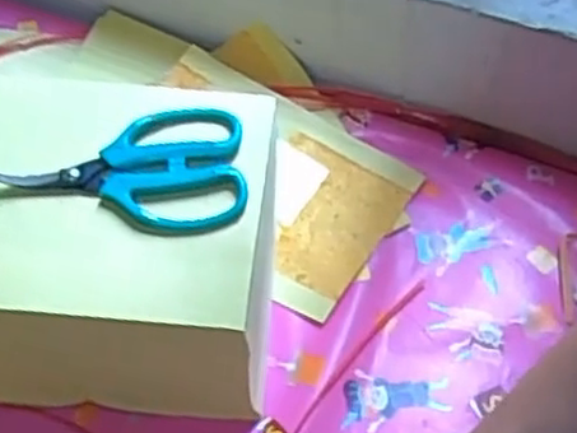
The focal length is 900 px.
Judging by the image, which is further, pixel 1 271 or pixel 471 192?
pixel 471 192

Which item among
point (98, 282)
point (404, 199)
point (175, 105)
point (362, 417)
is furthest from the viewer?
point (404, 199)

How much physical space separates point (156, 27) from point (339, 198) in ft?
0.789

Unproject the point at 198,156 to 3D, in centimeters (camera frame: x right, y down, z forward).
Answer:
(-5.4, -3.6, 54.3)

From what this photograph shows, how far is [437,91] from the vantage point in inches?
29.39

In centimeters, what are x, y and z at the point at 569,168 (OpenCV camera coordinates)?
(23.2, -3.9, 74.1)

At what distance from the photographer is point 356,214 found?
0.715 m

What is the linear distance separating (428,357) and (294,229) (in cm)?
14.5

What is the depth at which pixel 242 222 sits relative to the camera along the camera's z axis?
52.7 cm

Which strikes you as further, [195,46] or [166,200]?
[195,46]

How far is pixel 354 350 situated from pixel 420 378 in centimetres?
5.2

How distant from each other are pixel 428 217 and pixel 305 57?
0.587 ft

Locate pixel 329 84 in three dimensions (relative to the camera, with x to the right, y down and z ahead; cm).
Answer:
(3.6, -11.5, 78.8)

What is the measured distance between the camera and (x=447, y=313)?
674mm

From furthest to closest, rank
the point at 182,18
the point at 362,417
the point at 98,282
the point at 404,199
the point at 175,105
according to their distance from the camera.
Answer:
1. the point at 182,18
2. the point at 404,199
3. the point at 362,417
4. the point at 175,105
5. the point at 98,282

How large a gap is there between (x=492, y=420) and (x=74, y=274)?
0.793 feet

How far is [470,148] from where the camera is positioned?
75.1 centimetres

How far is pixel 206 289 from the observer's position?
1.666 ft

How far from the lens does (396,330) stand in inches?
26.23

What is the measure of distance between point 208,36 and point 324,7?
13.1 centimetres

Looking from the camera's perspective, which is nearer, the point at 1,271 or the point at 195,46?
the point at 1,271

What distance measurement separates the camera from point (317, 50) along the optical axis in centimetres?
76.6

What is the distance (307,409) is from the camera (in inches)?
24.75
